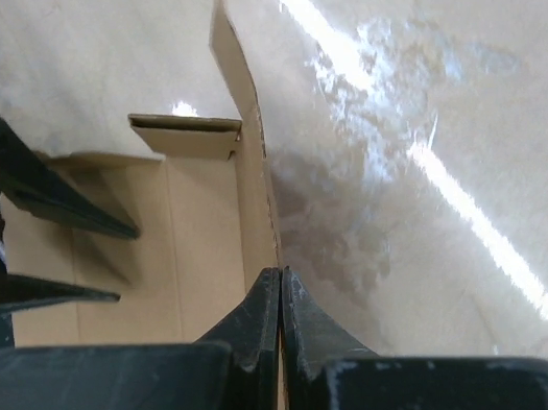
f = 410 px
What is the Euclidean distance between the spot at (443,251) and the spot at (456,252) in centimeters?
around 0.8 cm
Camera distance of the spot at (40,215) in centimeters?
around 26.4 cm
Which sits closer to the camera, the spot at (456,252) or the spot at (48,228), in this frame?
the spot at (456,252)
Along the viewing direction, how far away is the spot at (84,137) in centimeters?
around 31.0 cm
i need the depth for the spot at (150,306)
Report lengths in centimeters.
around 29.3 cm
